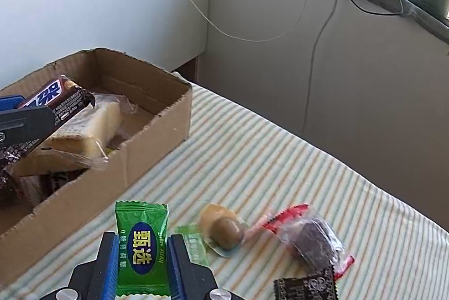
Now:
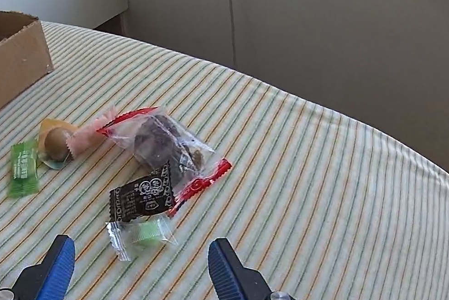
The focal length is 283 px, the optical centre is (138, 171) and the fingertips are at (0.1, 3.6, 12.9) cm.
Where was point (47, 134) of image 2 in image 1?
[213, 221]
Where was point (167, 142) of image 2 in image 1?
[325, 246]
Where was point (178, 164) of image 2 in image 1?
[331, 264]
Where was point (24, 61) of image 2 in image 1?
[174, 130]
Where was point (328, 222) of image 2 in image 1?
out of view
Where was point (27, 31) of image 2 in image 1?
[184, 101]
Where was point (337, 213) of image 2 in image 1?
[409, 295]
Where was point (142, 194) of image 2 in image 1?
[310, 290]
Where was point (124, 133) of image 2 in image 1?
[287, 231]
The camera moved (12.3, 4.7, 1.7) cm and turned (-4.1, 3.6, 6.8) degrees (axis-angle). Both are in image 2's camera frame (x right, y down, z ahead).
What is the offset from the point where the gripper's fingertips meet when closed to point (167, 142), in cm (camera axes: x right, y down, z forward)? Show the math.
Match in image 1: (325, 246)
Lens distortion: too large to triangulate
Depth ≈ 17.4 cm
Right of the camera = (x - centre x) · depth / focal length = (167 - 138) · 17.4 / 283 = 1.8 cm
Down from the camera = (y - centre y) · depth / focal length = (142 - 171) · 17.4 / 283 = -1.8 cm
From the fingertips = (right, down, depth) - fingertips = (1.8, -1.8, 17.4) - (0.1, 3.6, 12.9) = (1.7, -5.4, 4.5) cm
If I closed now, would that point be between the fingertips? no
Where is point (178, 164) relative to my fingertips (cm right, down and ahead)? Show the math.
Match in image 1: (331, 264)
Lens distortion: too large to triangulate
Depth ≈ 17.1 cm
Right of the camera = (x - centre x) · depth / focal length = (178 - 138) · 17.1 / 283 = 2.4 cm
Down from the camera = (y - centre y) · depth / focal length = (164 - 171) · 17.1 / 283 = -0.4 cm
From the fingertips = (right, down, depth) - fingertips = (2.4, -0.4, 17.1) - (0.1, 3.6, 12.9) = (2.3, -4.0, 4.2) cm
If I closed now, would that point be between the fingertips? no
